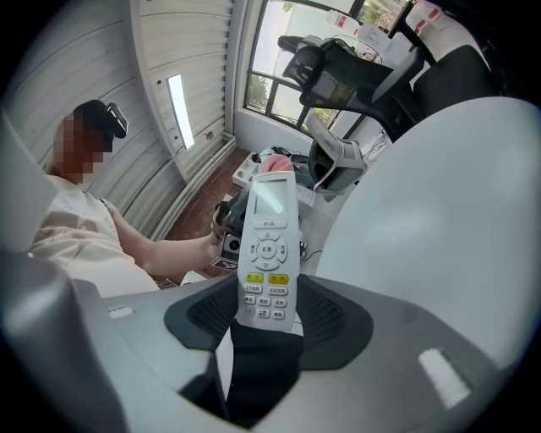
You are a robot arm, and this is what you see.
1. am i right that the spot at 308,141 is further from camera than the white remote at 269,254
yes
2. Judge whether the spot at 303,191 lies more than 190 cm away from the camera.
yes
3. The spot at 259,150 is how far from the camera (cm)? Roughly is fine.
Along the camera's viewing axis, the spot at 259,150 is 394 cm out.
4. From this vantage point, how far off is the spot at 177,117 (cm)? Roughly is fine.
Relative to the camera, the spot at 177,117 sits at a depth of 142 cm.
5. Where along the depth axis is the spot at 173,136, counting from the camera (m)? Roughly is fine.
The camera sees the spot at 173,136 at a depth of 1.95 m.
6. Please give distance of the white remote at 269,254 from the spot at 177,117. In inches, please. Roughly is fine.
Measured point to point, the white remote at 269,254 and the spot at 177,117 are 97 in apart.
